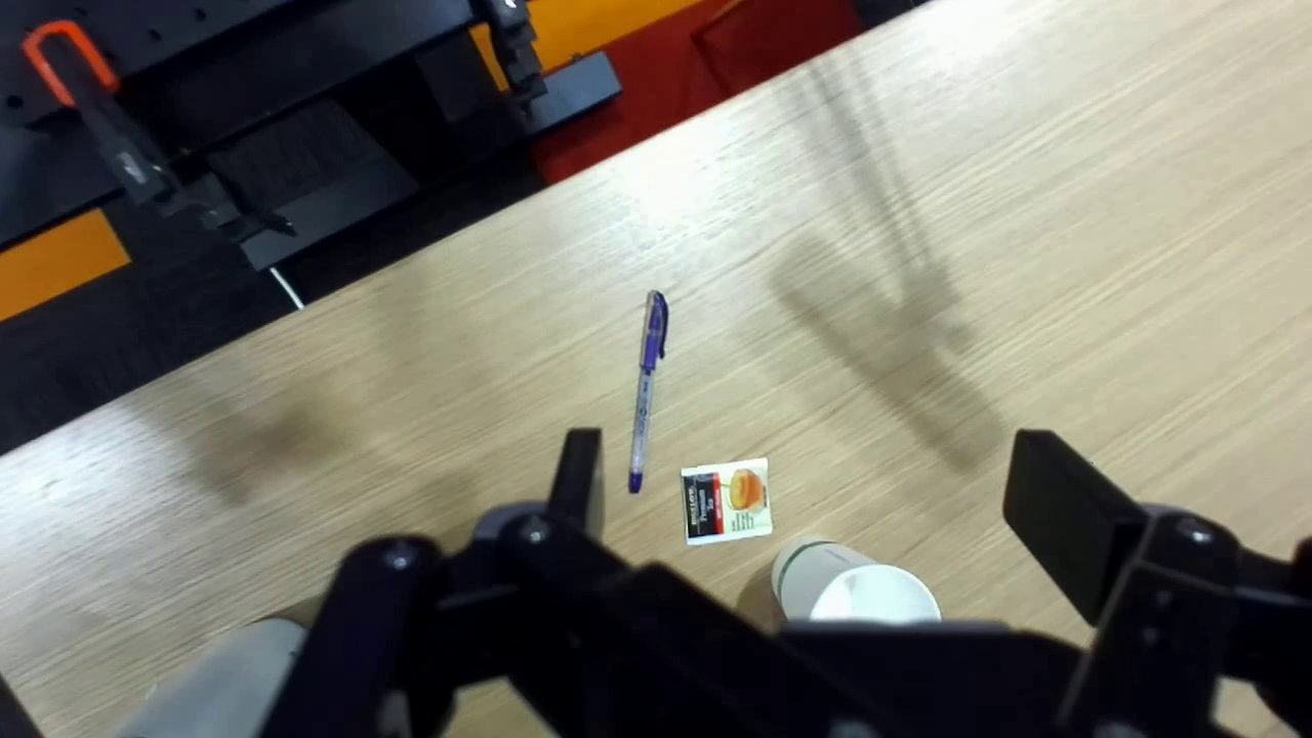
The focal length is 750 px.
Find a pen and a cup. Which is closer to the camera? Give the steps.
Pen: at (658, 311), depth ~ 52.3 cm
Cup: at (835, 585), depth ~ 45.5 cm
Compare the depths: 45.5 < 52.3
Answer: cup
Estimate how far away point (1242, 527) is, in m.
0.644
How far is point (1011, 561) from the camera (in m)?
0.602
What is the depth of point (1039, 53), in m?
0.576
